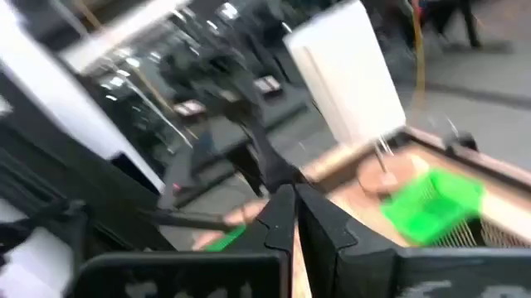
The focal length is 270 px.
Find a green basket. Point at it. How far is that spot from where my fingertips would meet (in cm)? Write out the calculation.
Where the fingertips would meet: at (295, 194), depth ≈ 10.9 cm
Green basket: at (437, 202), depth ≈ 54.0 cm
Forward = object depth - fingertip depth = 54.0 - 10.9 = 43.1 cm
Right of the fingertips ≈ 33.2 cm
Down from the fingertips ≈ 9.1 cm
Total distance = sqrt(forward^2 + right^2 + down^2) = sqrt(43.1^2 + 33.2^2 + 9.1^2) = 55.2 cm
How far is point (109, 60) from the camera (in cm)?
310.3
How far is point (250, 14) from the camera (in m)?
3.312
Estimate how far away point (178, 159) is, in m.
1.415
